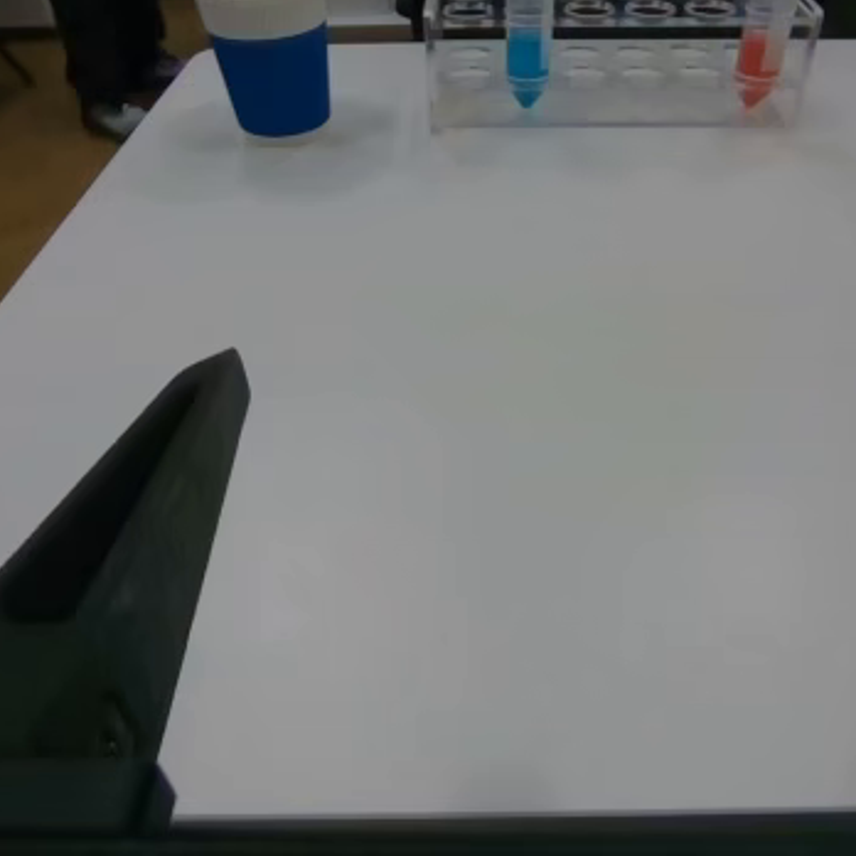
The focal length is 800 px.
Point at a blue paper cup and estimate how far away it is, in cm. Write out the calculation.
Location: (259, 6)
Endpoints: (218, 56), (326, 52)
Span in pixels = √((326 - 218)² + (56 - 52)²) = 108 px
Real span ≈ 6.2 cm
Depth = focal length × real span / span in pixels = 800 × 6.2 / 108 = 45.9 cm
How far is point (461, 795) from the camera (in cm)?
21.5
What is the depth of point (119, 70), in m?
2.084
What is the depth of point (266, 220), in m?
0.436
